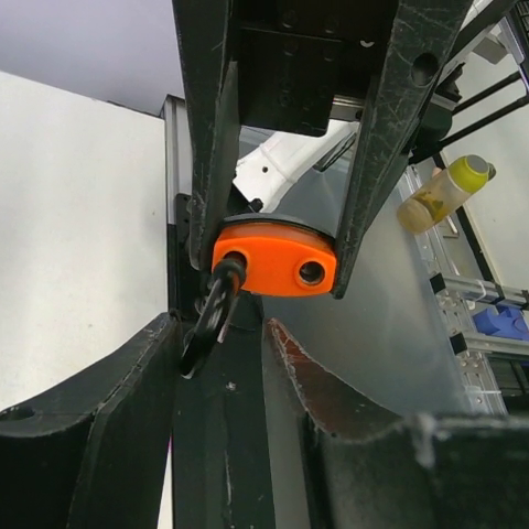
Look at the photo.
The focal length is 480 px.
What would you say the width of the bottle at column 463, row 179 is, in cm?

It measures about 7 cm.

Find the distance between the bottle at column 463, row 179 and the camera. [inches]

The bottle at column 463, row 179 sits about 32 in away.

